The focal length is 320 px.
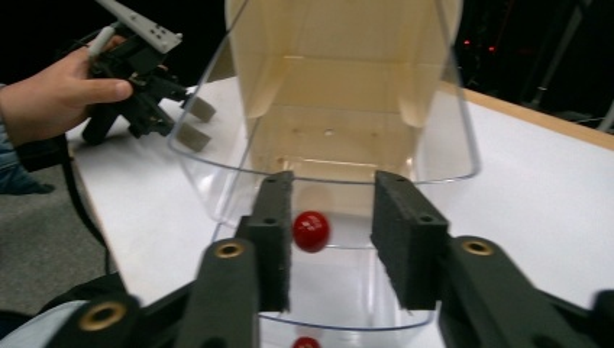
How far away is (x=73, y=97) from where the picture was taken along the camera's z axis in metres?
0.299

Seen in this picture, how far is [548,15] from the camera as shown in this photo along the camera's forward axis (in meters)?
1.695

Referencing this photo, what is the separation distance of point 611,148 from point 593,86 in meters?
2.059

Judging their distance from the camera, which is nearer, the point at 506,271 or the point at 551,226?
the point at 506,271

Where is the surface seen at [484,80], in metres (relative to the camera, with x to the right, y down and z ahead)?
(1.121, -0.587, 1.972)

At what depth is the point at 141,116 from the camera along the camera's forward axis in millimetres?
323

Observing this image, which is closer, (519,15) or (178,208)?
(178,208)

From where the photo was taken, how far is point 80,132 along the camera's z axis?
1.307ft

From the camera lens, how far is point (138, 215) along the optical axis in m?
0.287

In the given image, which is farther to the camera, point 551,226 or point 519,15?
point 519,15

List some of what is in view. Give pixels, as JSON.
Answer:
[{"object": "little red knob", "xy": [312, 231]}]

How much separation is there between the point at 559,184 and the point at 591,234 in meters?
0.070

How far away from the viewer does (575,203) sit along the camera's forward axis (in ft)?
1.011

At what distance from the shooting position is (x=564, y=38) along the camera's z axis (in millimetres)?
1713

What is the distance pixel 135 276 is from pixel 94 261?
0.936m

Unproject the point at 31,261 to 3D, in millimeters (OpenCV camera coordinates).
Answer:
(-858, 274, 974)

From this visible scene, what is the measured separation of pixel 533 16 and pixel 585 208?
195.0cm

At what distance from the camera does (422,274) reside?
76 millimetres
